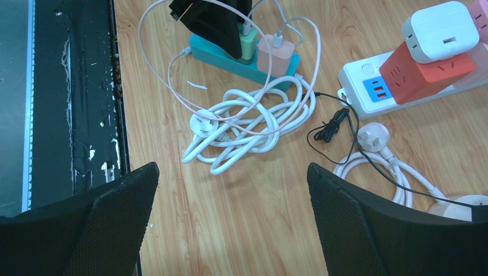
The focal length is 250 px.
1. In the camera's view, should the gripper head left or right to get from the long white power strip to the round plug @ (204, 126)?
left
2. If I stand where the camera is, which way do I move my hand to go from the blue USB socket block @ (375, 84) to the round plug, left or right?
left
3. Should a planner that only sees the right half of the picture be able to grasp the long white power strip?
yes
